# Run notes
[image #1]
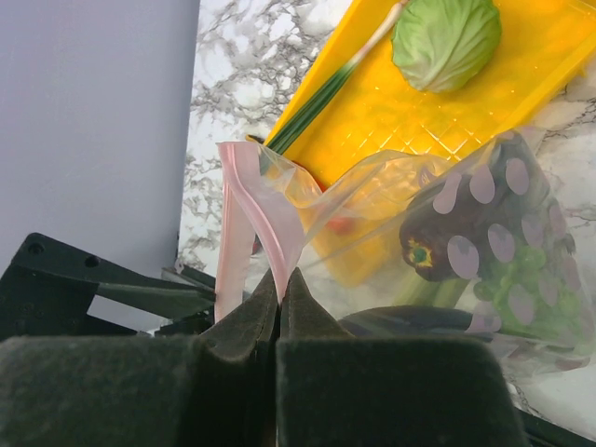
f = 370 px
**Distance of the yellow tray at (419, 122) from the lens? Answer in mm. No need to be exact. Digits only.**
434

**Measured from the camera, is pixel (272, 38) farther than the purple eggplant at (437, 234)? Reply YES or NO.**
YES

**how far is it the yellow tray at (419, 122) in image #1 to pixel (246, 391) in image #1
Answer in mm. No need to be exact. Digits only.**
437

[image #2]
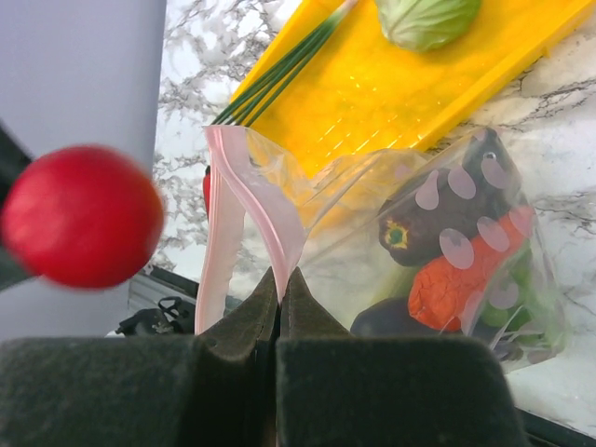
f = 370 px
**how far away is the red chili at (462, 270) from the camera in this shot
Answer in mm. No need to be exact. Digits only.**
230

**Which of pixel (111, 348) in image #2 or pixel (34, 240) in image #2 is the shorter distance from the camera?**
pixel (111, 348) in image #2

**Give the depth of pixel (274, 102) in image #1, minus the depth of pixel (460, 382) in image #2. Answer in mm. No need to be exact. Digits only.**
579

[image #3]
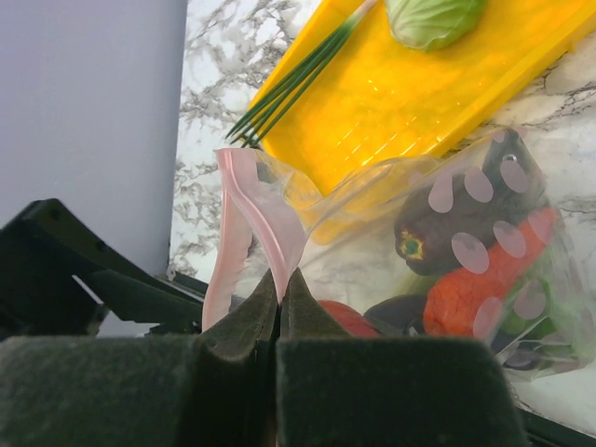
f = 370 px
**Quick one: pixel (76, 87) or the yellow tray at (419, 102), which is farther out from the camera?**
pixel (76, 87)

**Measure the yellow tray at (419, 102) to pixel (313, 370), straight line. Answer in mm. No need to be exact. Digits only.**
442

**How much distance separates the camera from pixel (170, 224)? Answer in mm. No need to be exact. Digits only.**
866

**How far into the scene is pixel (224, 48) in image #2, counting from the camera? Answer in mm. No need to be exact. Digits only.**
637

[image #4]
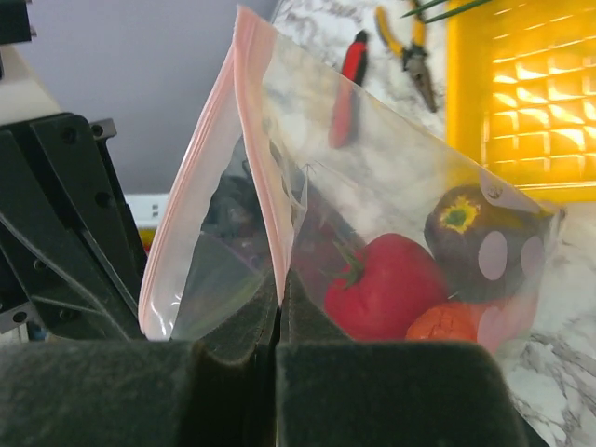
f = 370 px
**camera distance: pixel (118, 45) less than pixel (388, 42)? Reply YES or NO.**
NO

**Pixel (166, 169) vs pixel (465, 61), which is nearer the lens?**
pixel (465, 61)

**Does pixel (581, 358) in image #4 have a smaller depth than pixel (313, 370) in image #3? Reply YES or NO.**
NO

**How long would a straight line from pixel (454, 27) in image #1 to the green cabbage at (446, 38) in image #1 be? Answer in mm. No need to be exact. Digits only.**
11

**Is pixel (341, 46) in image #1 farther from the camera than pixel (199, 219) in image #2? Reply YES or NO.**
NO

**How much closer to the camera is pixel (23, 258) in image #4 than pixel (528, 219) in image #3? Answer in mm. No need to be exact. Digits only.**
102

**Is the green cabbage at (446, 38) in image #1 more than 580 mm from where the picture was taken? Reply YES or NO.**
NO

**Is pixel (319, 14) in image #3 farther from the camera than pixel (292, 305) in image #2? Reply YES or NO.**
YES

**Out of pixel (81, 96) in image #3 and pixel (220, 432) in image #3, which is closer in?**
pixel (220, 432) in image #3

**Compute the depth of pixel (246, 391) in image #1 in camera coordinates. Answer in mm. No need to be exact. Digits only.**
49

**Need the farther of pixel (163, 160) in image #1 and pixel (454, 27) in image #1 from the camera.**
pixel (163, 160) in image #1

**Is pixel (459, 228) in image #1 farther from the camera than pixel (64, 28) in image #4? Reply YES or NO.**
NO

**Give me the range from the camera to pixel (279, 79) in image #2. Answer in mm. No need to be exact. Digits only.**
500

